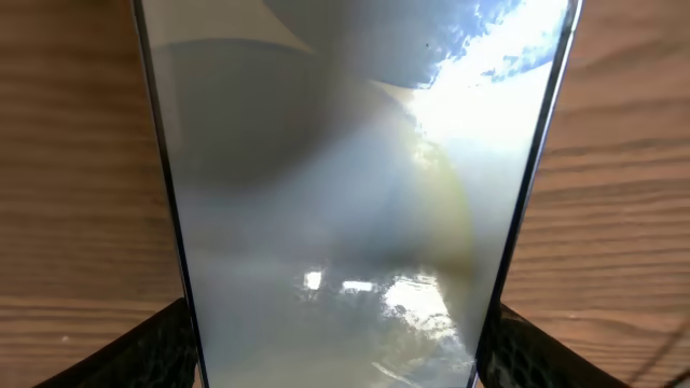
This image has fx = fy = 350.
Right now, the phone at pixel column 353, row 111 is 5.8 cm from the gripper tips.
